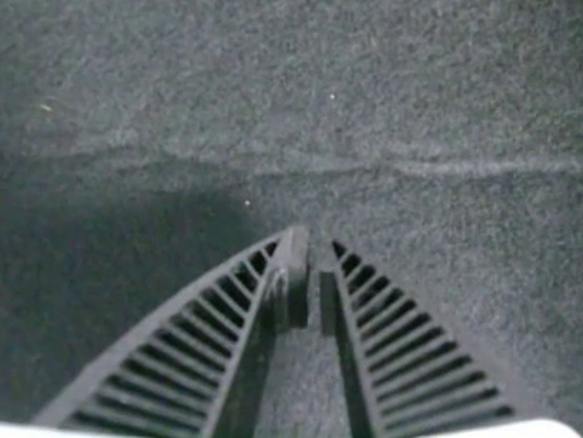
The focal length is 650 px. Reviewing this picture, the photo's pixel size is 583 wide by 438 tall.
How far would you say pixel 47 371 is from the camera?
0.157 metres

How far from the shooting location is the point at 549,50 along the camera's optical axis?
0.543 ft

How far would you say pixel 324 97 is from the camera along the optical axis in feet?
0.542

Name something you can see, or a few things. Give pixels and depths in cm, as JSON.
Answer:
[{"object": "bare black desk", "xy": [325, 42], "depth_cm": 16.8}]

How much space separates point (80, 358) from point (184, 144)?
0.181 feet

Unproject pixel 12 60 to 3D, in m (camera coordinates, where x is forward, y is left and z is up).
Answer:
(0.170, 0.071, 0.041)

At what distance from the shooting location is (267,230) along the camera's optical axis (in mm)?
160

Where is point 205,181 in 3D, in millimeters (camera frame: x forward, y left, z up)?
(163, 21, 9)

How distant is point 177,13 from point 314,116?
4.6 cm

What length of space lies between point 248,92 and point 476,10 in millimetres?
65

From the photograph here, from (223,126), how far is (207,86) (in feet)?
0.038

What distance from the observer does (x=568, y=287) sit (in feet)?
0.509

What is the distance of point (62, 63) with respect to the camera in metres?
0.169

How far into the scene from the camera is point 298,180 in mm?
162

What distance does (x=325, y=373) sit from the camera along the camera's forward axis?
0.156 metres
